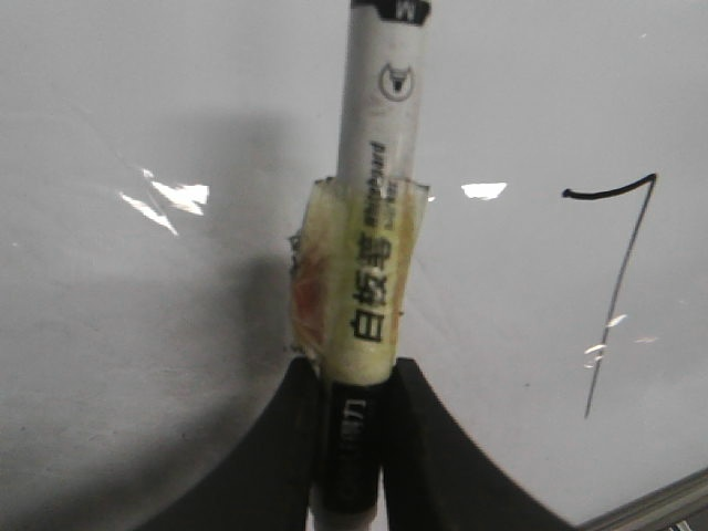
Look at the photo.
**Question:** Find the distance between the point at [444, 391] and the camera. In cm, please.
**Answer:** It's 19.4 centimeters away.

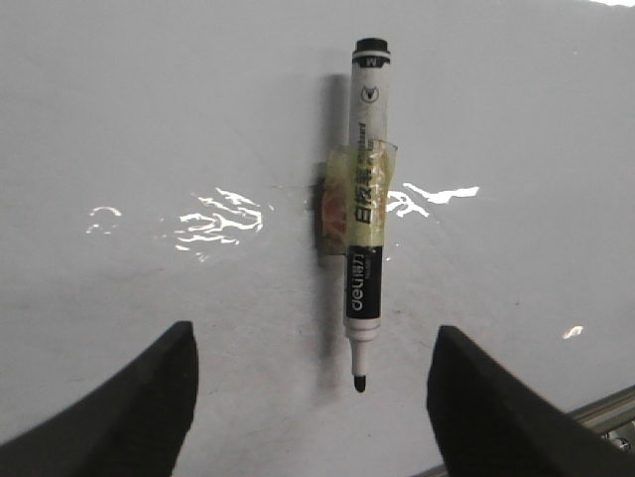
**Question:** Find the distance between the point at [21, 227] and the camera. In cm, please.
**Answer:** It's 16.1 centimeters away.

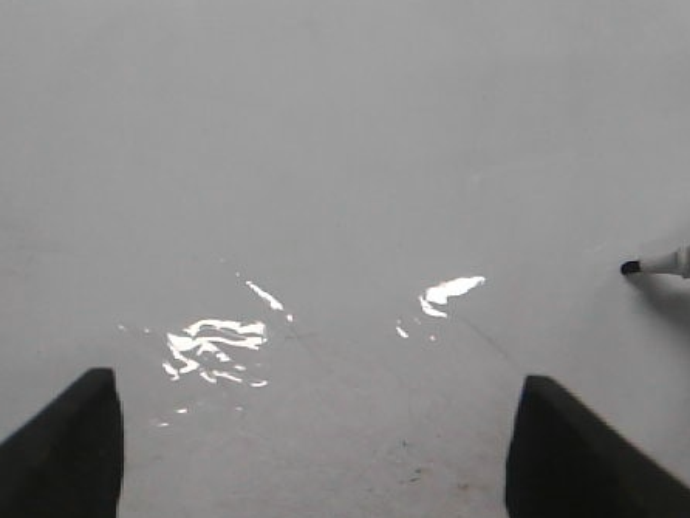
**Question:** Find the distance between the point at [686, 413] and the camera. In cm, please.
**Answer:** It's 33.0 centimeters away.

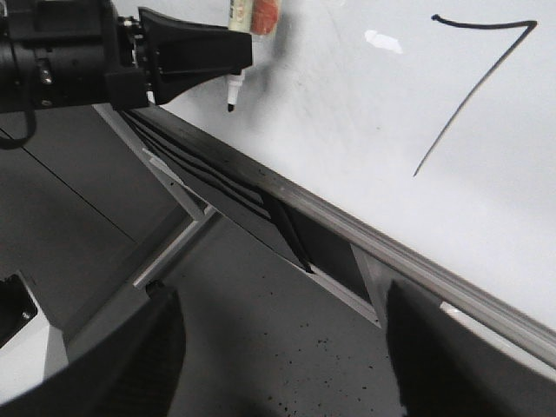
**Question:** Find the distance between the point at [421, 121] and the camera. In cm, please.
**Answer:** It's 26.6 centimeters away.

